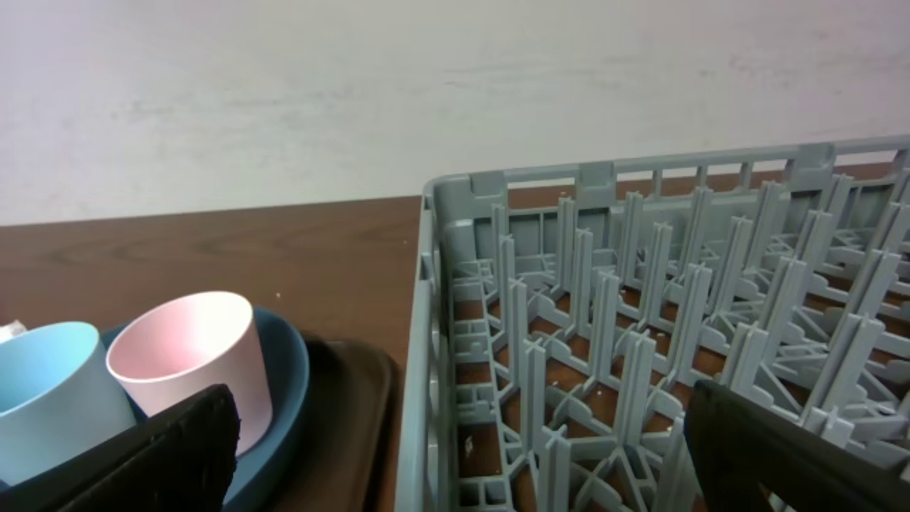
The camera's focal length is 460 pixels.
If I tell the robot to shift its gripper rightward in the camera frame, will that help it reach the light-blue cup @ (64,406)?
no
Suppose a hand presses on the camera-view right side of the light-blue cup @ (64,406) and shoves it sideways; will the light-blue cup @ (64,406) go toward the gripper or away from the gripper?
away from the gripper
